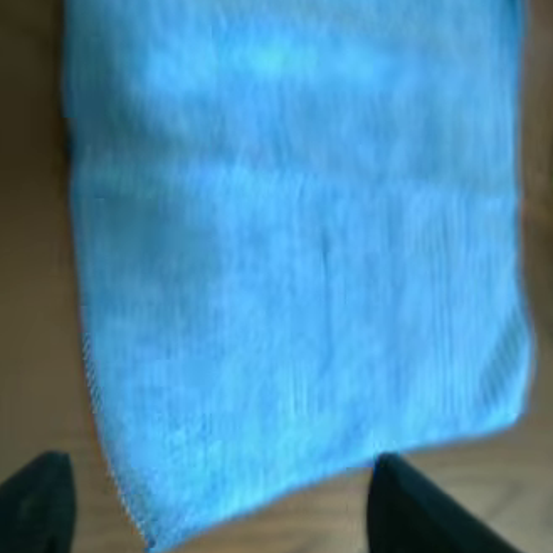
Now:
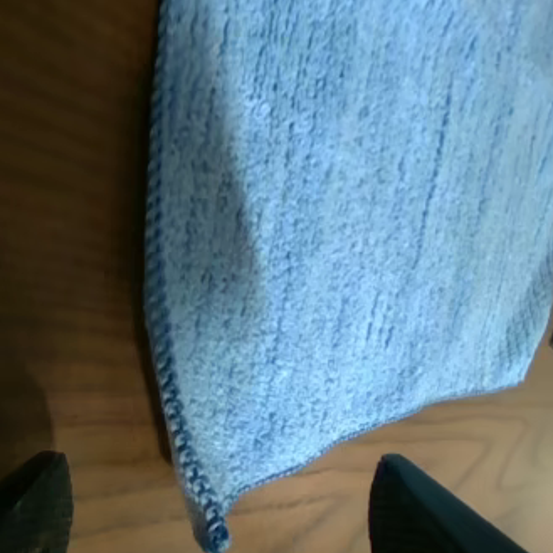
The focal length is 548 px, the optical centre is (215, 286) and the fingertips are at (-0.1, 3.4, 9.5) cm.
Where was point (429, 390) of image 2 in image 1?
[387, 442]
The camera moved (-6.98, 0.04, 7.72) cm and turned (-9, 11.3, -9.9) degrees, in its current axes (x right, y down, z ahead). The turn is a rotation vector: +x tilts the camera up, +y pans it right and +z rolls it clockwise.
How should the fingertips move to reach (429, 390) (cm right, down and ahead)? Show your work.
Same point in image 1: (387, 442)
Lens distortion: small
With the camera's turn undone = (387, 442) rotated by (9, -11.3, 9.9) degrees = (251, 365)
Disparity in x = 251 - 429 = -178 px
Pixels from centre = 251 - 215 = 36 px
Depth = (focal length * move right - pixels from centre * move ahead) / disparity = (548 * (-6.98) - 36 * 7.72) / (-178) = (-3825.04 - 277.92) / (-178) = -4102.96 / (-178) = 23.1 cm
Right of the camera = (x - centre x) * depth / focal length = (429 - 215) * 23.1 / 548 = 9.0 cm
Down from the camera = (y - centre y) * depth / focal length = (390 - 286) * 23.1 / 548 = 4.4 cm
Offset = (right, down, depth) - fingertips = (9.0, 4.4, 23.1) - (-0.1, 3.4, 9.5) = (9.1, 1.0, 13.6) cm
Between the fingers? no
